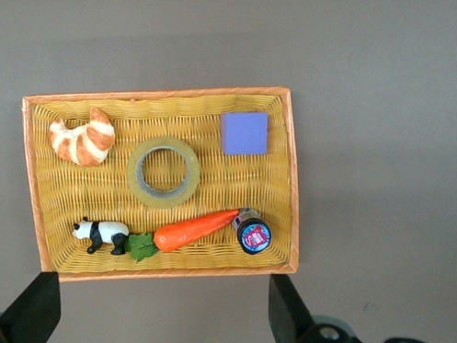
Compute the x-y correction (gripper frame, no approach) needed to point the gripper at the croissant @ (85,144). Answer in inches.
5.7 in to the left / 2.1 in up
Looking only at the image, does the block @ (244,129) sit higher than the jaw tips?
Yes
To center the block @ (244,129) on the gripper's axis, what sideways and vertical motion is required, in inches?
3.7 in to the right / 3.0 in up
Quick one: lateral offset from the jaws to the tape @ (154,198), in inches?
1.6 in to the left
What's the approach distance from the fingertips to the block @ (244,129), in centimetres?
About 36.6 cm
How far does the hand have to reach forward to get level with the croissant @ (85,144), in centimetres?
About 37.9 cm
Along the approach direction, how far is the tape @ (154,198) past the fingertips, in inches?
About 15.1 in
